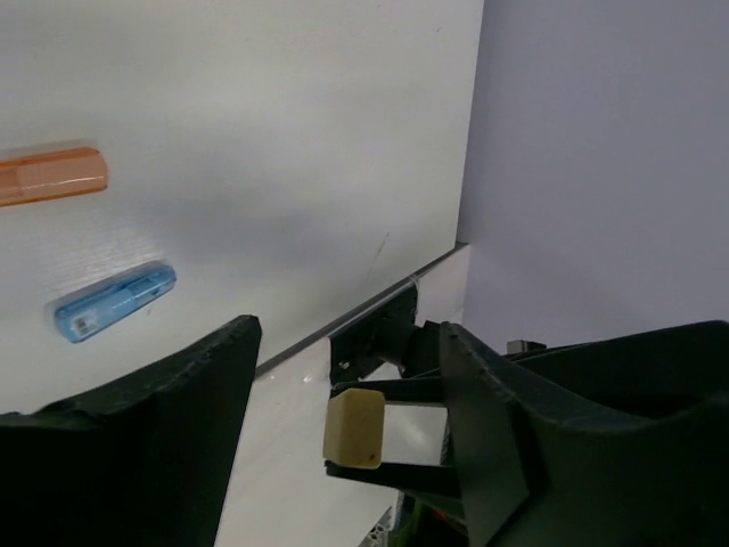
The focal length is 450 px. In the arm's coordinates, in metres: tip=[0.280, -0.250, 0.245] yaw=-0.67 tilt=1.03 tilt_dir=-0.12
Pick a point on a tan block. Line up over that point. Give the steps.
Tan block: at (354, 426)
Going straight down, the gripper lands at: (50, 213)
Error right in the image ≈ -0.019 m (measured parallel to the ground, though from here the point appears right of the landing spot)
Error up in the image ≈ -0.020 m
Image right, in the arm's axes = (cos(yaw), sin(yaw)) = (cos(-0.67), sin(-0.67)) = (0.784, -0.621)
Image up, in the arm's axes = (-sin(yaw), cos(yaw)) = (0.621, 0.784)
Move = error right × image right + error up × image up = -0.019 × (0.784, -0.621) + (-0.020) × (0.621, 0.784) = (-0.027, -0.004) m
Goal = tip + move = (0.280, -0.250) + (-0.027, -0.004) = (0.253, -0.254) m
Distance to move = √((-0.027)² + (-0.004)²) = 0.027 m
Lined up already (within 0.02 m)? 0.027 ≥ 0.02, so no
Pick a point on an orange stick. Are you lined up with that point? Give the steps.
Orange stick: at (51, 174)
Going straight down, the gripper lands at: (50, 213)
Error right in the image ≈ 0.002 m
Error up in the image ≈ 0.025 m
Image right, in the arm's axes = (cos(yaw), sin(yaw)) = (cos(-0.67), sin(-0.67)) = (0.784, -0.621)
Image up, in the arm's axes = (-sin(yaw), cos(yaw)) = (0.621, 0.784)
Move = error right × image right + error up × image up = 0.002 × (0.784, -0.621) + 0.025 × (0.621, 0.784) = (0.017, 0.018) m
Goal = tip + move = (0.280, -0.250) + (0.017, 0.018) = (0.297, -0.232) m
Distance to move = √(0.017² + 0.018²) = 0.025 m
Lined up (within 0.02 m)? 0.025 ≥ 0.02, so no
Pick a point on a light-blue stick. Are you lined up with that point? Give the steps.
Light-blue stick: at (114, 301)
Going straight down, the gripper lands at: (50, 213)
Error right in the image ≈ 0.020 m
Error up in the image ≈ -0.066 m
Image right, in the arm's axes = (cos(yaw), sin(yaw)) = (cos(-0.67), sin(-0.67)) = (0.784, -0.621)
Image up, in the arm's axes = (-sin(yaw), cos(yaw)) = (0.621, 0.784)
Move = error right × image right + error up × image up = 0.020 × (0.784, -0.621) + (-0.066) × (0.621, 0.784) = (-0.025, -0.064) m
Goal = tip + move = (0.280, -0.250) + (-0.025, -0.064) = (0.255, -0.314) m
Distance to move = √((-0.025)² + (-0.064)²) = 0.069 m
Lined up (within 0.02 m)? 0.069 ≥ 0.02, so no
